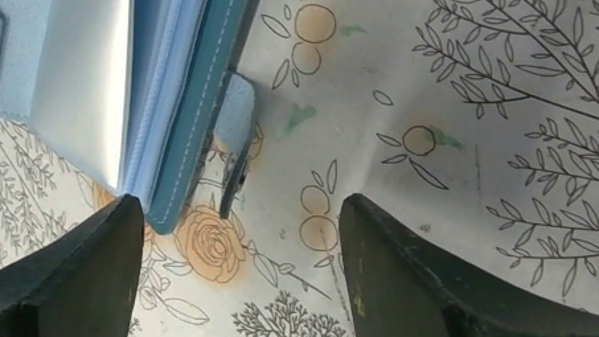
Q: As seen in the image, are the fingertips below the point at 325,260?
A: no
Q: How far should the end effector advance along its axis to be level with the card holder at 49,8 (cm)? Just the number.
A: 9.0
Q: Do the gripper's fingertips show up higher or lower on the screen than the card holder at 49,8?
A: lower
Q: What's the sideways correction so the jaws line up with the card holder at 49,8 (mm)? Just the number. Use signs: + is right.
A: -71
